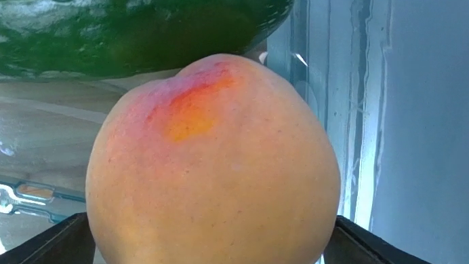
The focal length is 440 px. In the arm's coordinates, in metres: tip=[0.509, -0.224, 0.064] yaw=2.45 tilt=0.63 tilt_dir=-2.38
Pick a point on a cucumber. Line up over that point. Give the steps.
Cucumber: pixel (87, 6)
Spot straight below the gripper: (205, 223)
Error right in the image ≈ -0.033 m
Error up in the image ≈ 0.070 m
Image right, in the arm's axes = (cos(yaw), sin(yaw)) = (cos(2.45), sin(2.45)) = (-0.770, 0.638)
Image up, in the arm's axes = (-sin(yaw), cos(yaw)) = (-0.638, -0.770)
Move = error right × image right + error up × image up = -0.033 × (-0.770, 0.638) + 0.070 × (-0.638, -0.770) = (-0.019, -0.075) m
Target = tip + move = (0.509, -0.224) + (-0.019, -0.075) = (0.490, -0.299) m
Length of the move = √((-0.019)² + (-0.075)²) = 0.077 m
Lined up before the move (within 0.02 m)? 0.077 ≥ 0.02, so no
